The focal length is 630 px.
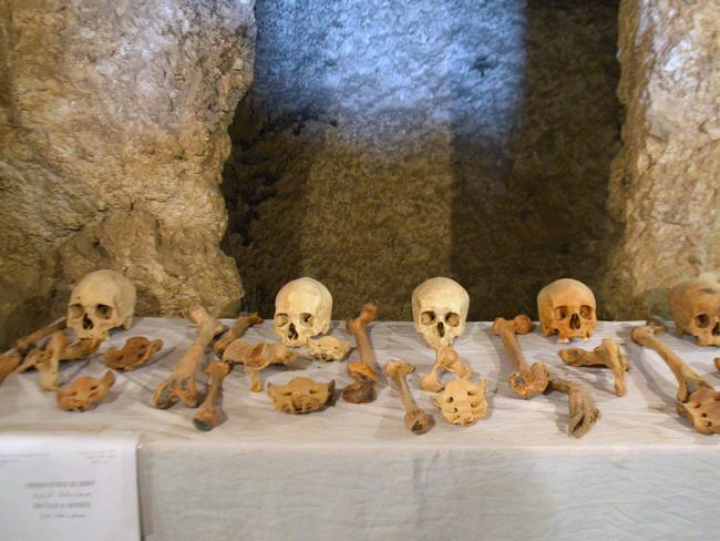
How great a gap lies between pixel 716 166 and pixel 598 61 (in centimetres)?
109

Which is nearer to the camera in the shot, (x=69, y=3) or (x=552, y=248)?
(x=69, y=3)

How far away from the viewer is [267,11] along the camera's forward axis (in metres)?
3.12

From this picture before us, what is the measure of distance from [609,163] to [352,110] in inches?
51.5

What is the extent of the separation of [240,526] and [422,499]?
0.40 m

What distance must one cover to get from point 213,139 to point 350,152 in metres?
1.00

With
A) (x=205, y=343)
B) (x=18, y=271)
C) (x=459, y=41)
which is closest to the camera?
(x=205, y=343)

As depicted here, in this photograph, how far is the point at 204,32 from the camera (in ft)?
7.25

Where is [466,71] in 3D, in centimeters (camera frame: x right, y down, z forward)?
(53, -99, 312)

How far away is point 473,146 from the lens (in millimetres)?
3154

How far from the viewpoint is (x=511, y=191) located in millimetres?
3201

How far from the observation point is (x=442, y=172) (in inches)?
124

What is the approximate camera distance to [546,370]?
1.66 metres

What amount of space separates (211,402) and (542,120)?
91.3 inches

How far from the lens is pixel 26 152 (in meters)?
2.12

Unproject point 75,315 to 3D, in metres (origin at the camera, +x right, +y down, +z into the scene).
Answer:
(-0.87, 0.14, 1.92)

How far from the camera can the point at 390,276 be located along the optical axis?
10.6 ft

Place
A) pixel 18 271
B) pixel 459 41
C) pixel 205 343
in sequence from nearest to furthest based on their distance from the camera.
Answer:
pixel 205 343 → pixel 18 271 → pixel 459 41

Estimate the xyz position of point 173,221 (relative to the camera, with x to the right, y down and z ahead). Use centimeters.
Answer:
(-68, -18, 229)

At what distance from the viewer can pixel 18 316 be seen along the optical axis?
226cm

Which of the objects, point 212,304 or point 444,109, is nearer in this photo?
point 212,304

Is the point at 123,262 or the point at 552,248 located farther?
the point at 552,248

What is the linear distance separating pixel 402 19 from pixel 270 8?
66 centimetres
